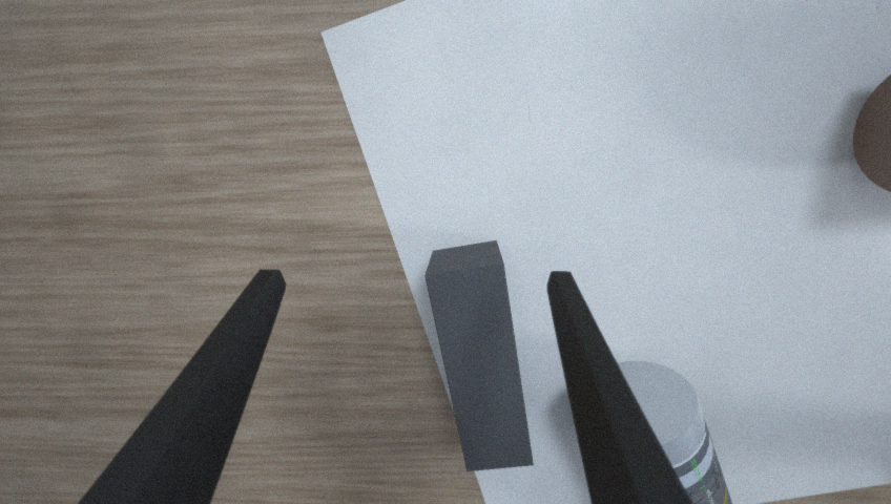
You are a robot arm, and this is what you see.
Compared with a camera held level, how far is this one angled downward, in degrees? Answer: 73°
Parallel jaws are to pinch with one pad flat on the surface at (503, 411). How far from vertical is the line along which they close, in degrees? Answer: 0°
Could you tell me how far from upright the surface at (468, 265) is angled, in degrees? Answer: 2°
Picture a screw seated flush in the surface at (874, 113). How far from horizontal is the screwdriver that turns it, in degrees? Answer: 0°
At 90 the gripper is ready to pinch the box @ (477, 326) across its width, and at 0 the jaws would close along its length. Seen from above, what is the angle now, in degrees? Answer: 79°
